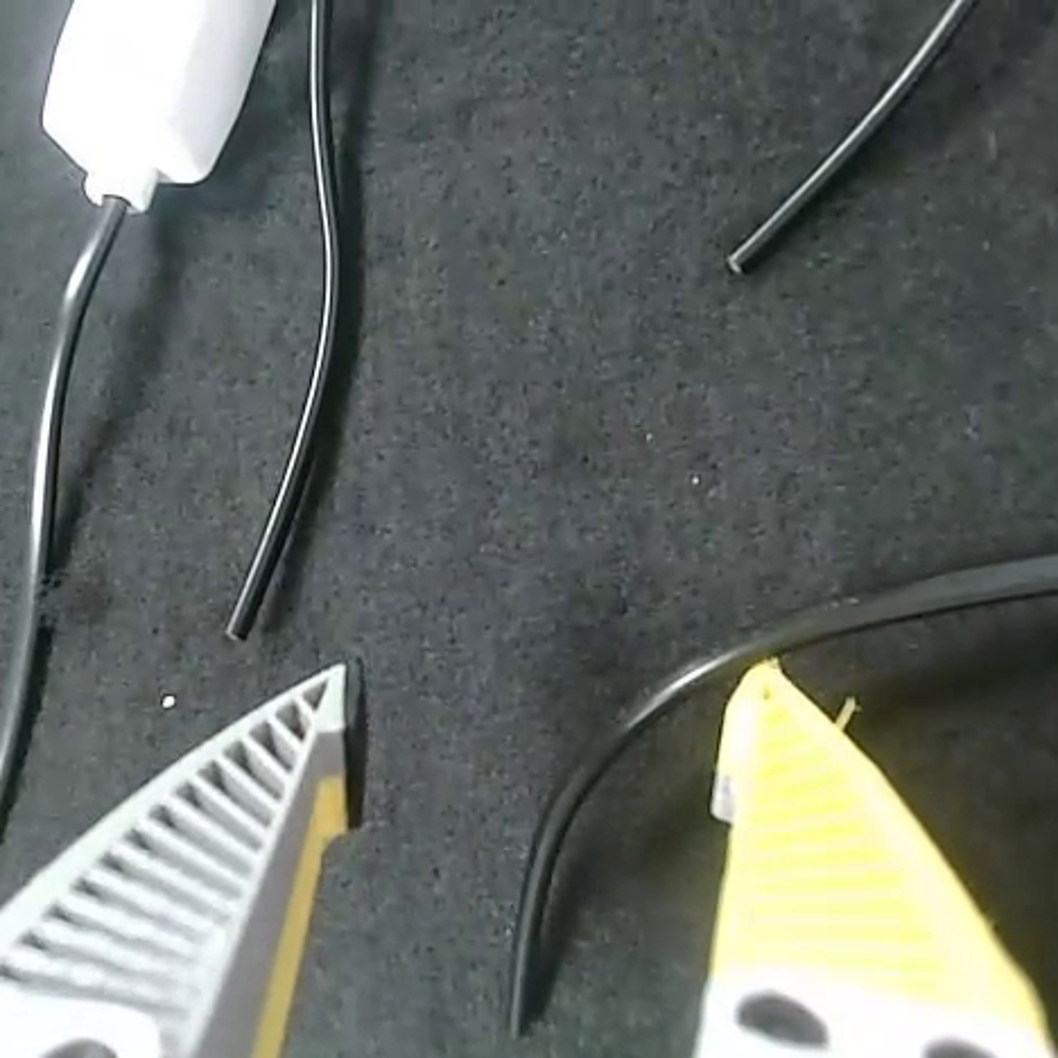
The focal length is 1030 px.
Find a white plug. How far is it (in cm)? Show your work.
Location: (150, 73)
Edge pixels: (52, 68), (238, 115)
Apparent size = sqrt((238 - 52)^2 + (115 - 68)^2) = 192 px
True size ≈ 3.3 cm
Depth = focal length * true size / apparent size = 1030 * 3.3 / 192 = 17.7 cm
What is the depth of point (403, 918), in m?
0.150
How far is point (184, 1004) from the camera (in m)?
0.074
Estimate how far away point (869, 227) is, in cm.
14.5
